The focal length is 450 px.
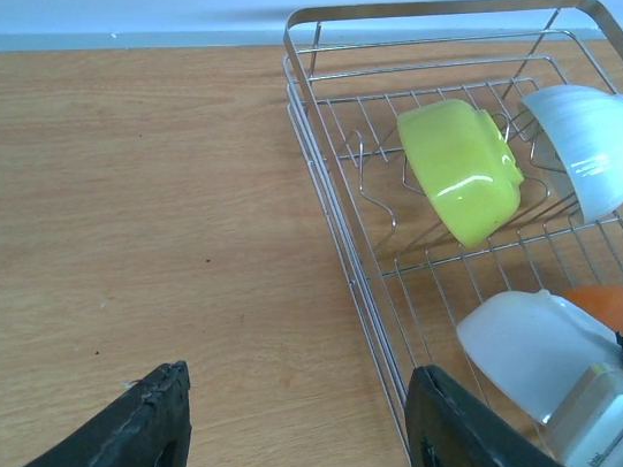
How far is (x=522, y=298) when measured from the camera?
28.7 centimetres

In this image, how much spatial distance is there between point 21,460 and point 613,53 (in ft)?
2.413

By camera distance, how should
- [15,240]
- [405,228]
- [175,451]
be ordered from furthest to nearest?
[405,228]
[15,240]
[175,451]

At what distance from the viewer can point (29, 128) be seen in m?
0.362

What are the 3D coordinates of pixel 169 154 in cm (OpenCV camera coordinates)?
(-12.1, -6.7, 38.0)

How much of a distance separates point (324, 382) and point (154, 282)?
146 mm

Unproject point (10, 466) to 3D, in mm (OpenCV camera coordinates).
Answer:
(-184, 143, 269)

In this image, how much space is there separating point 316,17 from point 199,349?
26.5 cm

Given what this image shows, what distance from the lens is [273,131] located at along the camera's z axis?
41.3cm

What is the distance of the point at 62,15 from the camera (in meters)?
0.405

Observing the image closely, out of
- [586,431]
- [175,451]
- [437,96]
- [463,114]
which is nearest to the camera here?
[175,451]

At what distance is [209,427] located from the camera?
0.302 meters

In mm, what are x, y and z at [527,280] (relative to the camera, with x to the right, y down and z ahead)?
(193, 42, 407)

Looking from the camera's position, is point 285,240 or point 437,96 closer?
point 285,240

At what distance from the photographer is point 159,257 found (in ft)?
1.121

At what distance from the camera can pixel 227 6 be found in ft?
1.440

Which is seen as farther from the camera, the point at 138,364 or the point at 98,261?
the point at 98,261

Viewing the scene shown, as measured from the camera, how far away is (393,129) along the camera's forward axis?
44.6 centimetres

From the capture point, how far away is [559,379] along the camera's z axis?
0.845 ft

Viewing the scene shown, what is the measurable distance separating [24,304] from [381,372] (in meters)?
0.263

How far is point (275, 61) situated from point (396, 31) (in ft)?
0.503

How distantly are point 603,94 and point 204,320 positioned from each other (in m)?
0.348
